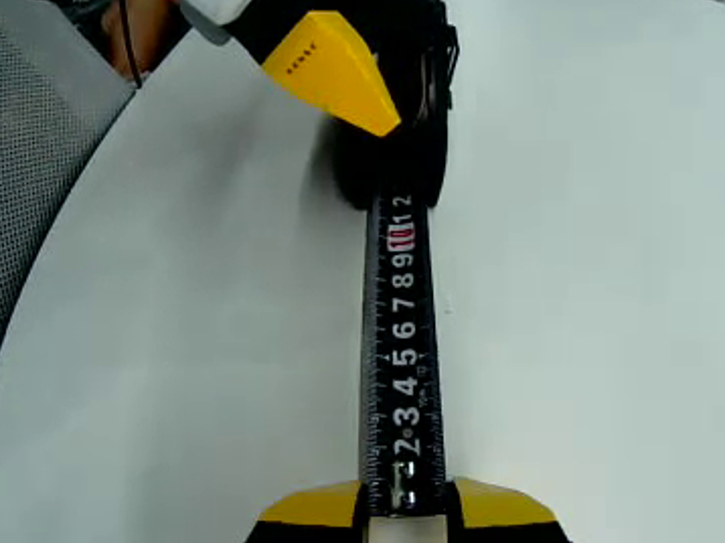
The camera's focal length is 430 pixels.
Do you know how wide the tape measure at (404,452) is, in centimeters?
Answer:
2.2
